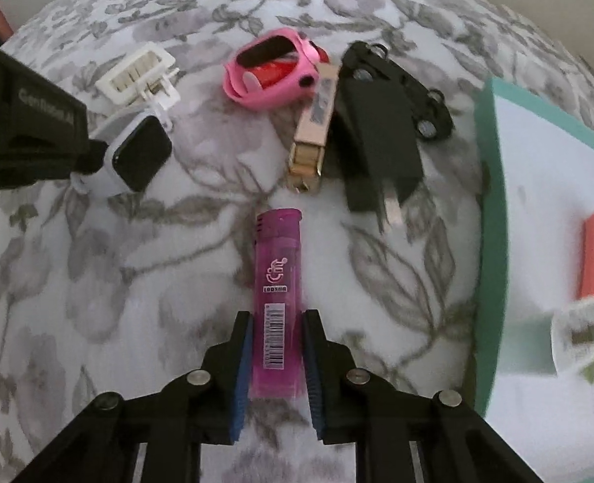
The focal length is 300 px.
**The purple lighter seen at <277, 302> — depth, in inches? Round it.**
5 in

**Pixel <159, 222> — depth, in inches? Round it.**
6 in

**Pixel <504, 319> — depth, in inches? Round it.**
4 in

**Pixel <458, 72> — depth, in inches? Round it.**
7 in

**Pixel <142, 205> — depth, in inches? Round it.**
6 in

